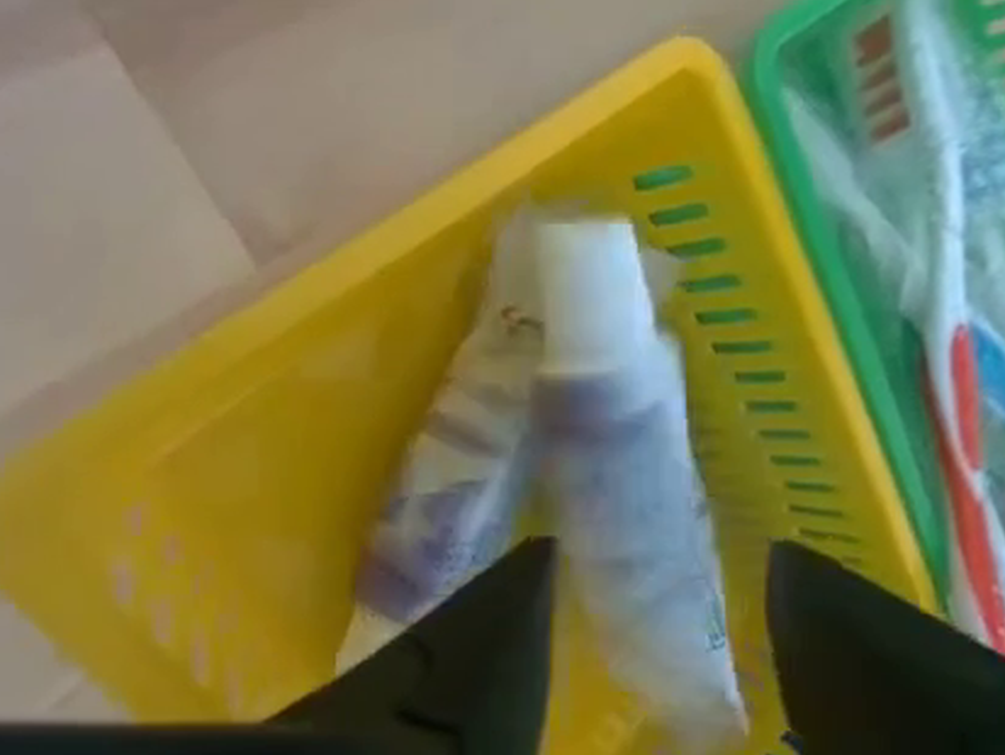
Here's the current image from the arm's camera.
Prompt: I'd like to know the distance between the white cap near (599, 315) and the yellow tray near (173, 524). (in cm) Leave out the unit.
Response: 8.1

Prompt: For this image, determine the depth of the white cap near (599, 315). (in cm) Leave out the unit.
Response: 13.0

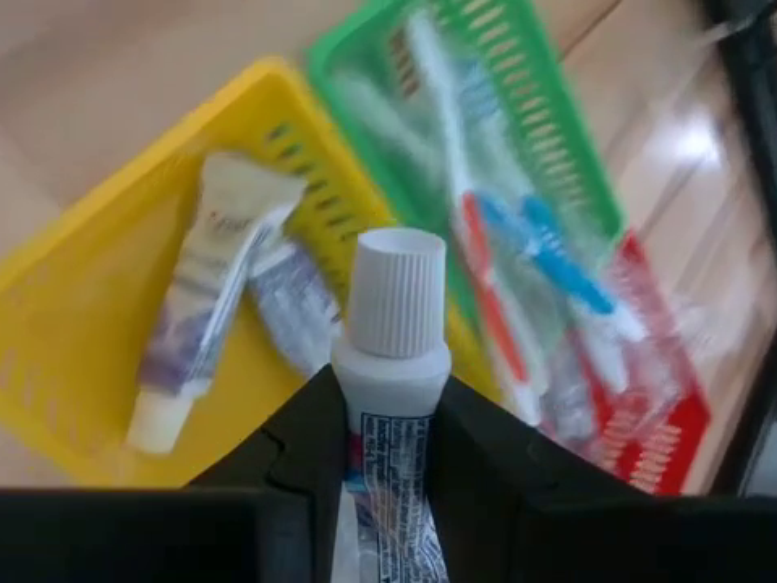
Prompt: I'd like to know the distance between the yellow tray near (38, 340) and the ribbed cap near (397, 293). (in cm) Leave out the unit.
Response: 12.8

Prompt: For this image, determine the depth of the small white toothpaste tube near (250, 195). (in cm) Leave out the unit.
Response: 17.1

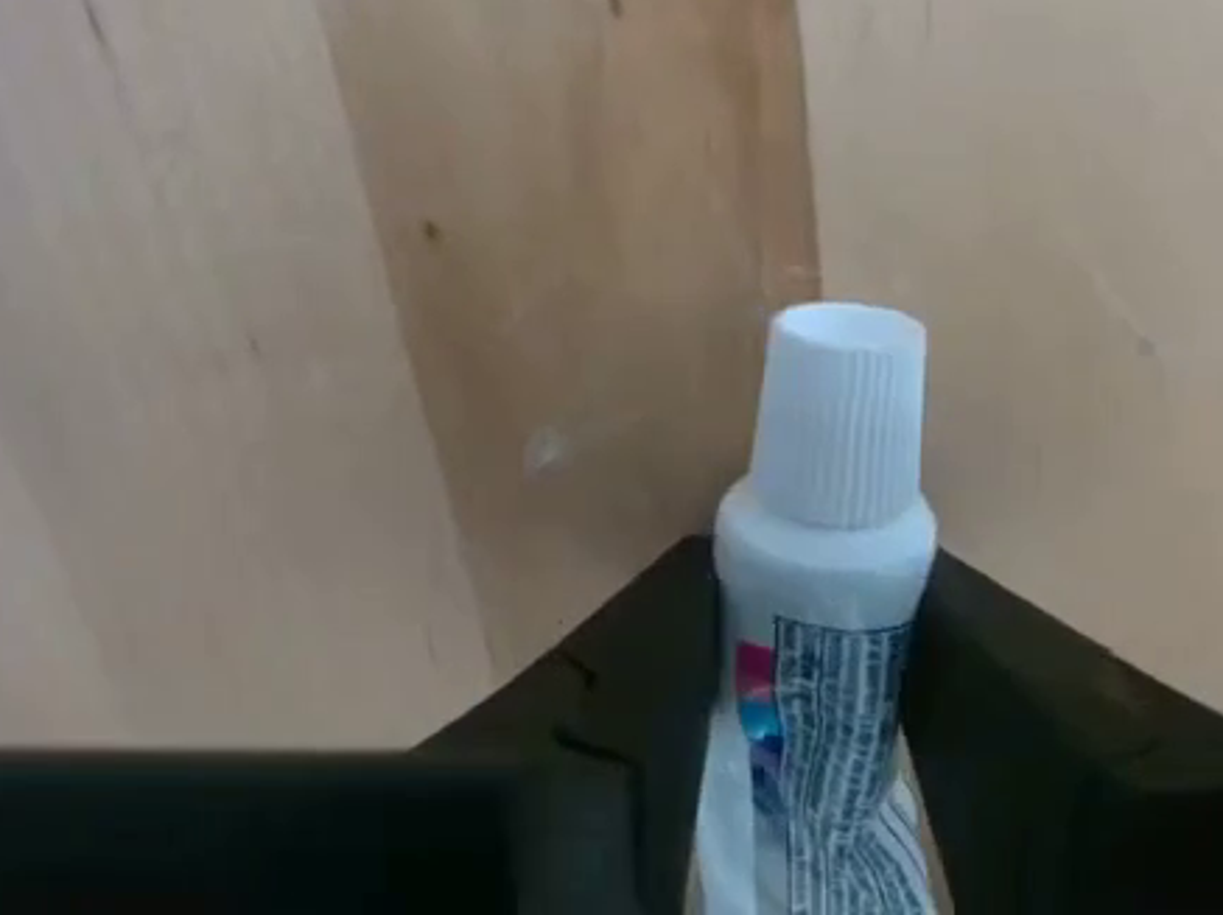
Prompt: For this image, determine the depth of the white cap near (838, 426). (in cm) Leave out the unit.
Response: 8.5

